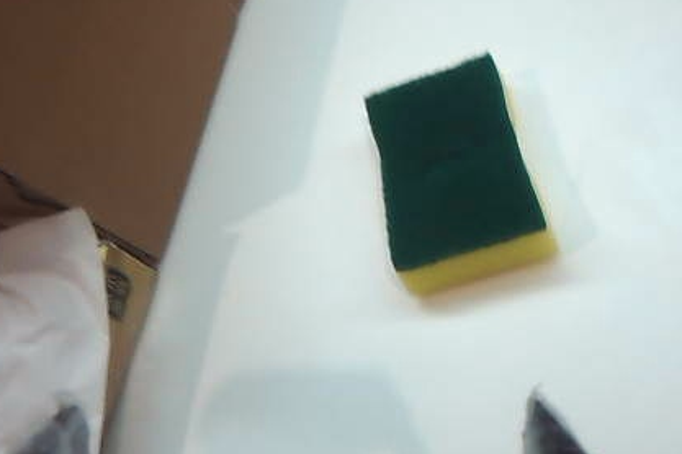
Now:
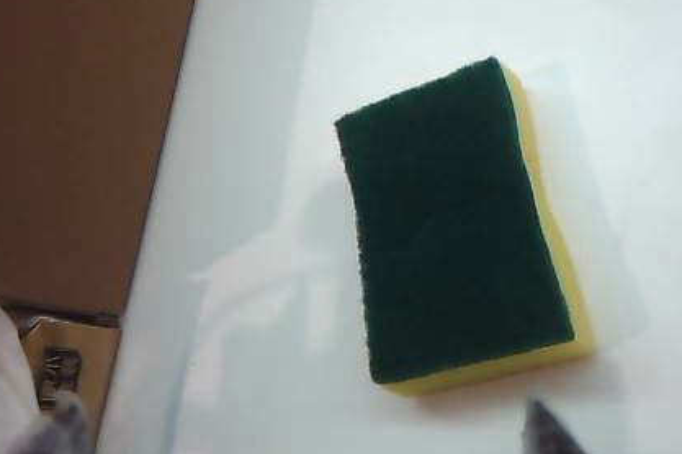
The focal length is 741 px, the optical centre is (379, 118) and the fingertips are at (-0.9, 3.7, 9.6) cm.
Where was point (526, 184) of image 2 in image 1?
[511, 135]
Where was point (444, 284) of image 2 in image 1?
[450, 201]
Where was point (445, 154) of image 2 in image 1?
[451, 117]
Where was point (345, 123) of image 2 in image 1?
[373, 99]
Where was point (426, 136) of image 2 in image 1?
[436, 106]
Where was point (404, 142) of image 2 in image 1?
[419, 111]
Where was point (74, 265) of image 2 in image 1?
[133, 207]
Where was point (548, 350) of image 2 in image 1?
[527, 241]
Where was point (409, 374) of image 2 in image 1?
[422, 263]
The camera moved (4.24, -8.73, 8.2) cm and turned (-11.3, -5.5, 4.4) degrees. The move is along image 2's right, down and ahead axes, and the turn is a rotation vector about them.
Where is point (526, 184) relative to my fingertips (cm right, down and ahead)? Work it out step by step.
In image 1: (511, 135)
Lens distortion: small
With the camera's turn undone = (511, 135) rotated by (11.3, 5.5, -4.4) degrees = (584, -27)
Parallax in y = -27 − 184 = -211 px
Pixels from centre = -27 − 118 = -145 px
Depth = (focal length × move down − pixels from centre × move ahead) ÷ parallax = (741 × (-8.73) − (-145) × 8.2) ÷ (-211) = (-6468.93 − (-1189)) ÷ (-211) = -5279.93 ÷ (-211) = 25.0 cm
Right of the camera = (x − centre x) × depth ÷ focal length = (526 − 379) × 25.0 ÷ 741 = 5.0 cm
Down from the camera = (y − centre y) × depth ÷ focal length = (184 − 118) × 25.0 ÷ 741 = 2.2 cm
From the fingertips = (right, down, depth) − fingertips = (5.0, 2.2, 25.0) − (-0.9, 3.7, 9.6) = (5.9, -1.5, 15.4) cm
Would the fingertips close on that exact spot? no
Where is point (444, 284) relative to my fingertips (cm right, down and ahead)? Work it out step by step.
In image 1: (450, 201)
Lens distortion: small
With the camera's turn undone = (450, 201) rotated by (11.3, 5.5, -4.4) degrees = (523, 46)
Parallax in y = 46 − 284 = -238 px
Pixels from centre = 46 − 118 = -72 px
Depth = (focal length × move down − pixels from centre × move ahead) ÷ parallax = (741 × (-8.73) − (-72) × 8.2) ÷ (-238) = (-6468.93 − (-590.4)) ÷ (-238) = -5878.53 ÷ (-238) = 24.7 cm
Right of the camera = (x − centre x) × depth ÷ focal length = (444 − 379) × 24.7 ÷ 741 = 2.2 cm
Down from the camera = (y − centre y) × depth ÷ focal length = (284 − 118) × 24.7 ÷ 741 = 5.5 cm
From the fingertips = (right, down, depth) − fingertips = (2.2, 5.5, 24.7) − (-0.9, 3.7, 9.6) = (3.1, 1.8, 15.1) cm
Would the fingertips close on that exact spot? no
